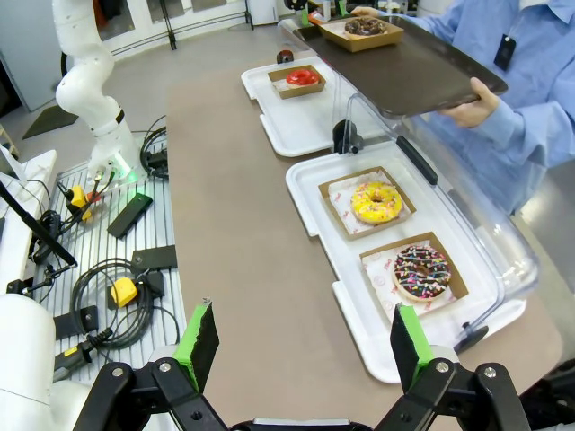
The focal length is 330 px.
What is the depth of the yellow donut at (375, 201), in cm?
60.8
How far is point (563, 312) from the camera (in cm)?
126.8
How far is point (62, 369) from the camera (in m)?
0.545
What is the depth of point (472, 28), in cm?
55.2
